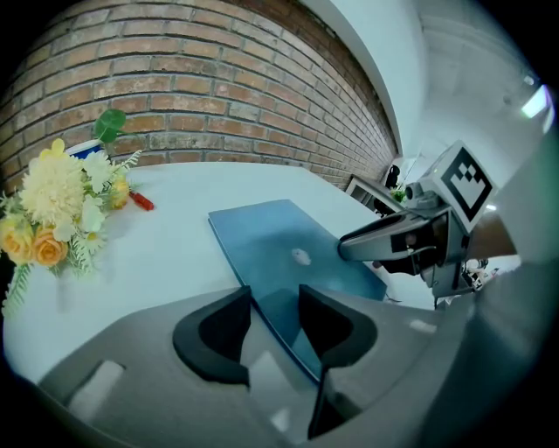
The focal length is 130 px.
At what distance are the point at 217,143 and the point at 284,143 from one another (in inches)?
12.00

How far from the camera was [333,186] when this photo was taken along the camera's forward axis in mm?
467

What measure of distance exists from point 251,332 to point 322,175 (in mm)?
987

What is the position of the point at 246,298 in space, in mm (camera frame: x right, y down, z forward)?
(-22, 56, 87)

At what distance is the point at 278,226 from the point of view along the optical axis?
15.6 centimetres

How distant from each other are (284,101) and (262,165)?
0.31 metres

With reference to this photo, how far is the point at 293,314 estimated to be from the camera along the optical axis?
99mm

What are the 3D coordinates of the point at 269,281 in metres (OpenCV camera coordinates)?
(-0.006, 0.054, 0.113)

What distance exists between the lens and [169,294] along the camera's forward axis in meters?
0.08

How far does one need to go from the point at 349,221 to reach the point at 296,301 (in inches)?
9.34

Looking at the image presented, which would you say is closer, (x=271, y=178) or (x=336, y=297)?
(x=336, y=297)

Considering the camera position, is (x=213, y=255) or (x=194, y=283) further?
(x=213, y=255)

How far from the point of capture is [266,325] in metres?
0.09

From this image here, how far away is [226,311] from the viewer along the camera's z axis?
0.206ft

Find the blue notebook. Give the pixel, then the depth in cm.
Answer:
(279, 246), 13.9 cm

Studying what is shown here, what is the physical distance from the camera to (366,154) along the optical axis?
3.649 feet

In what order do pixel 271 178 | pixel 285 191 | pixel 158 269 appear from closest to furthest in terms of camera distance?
pixel 158 269 < pixel 285 191 < pixel 271 178

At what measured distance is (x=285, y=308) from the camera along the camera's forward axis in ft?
0.34

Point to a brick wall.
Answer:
(219, 88)
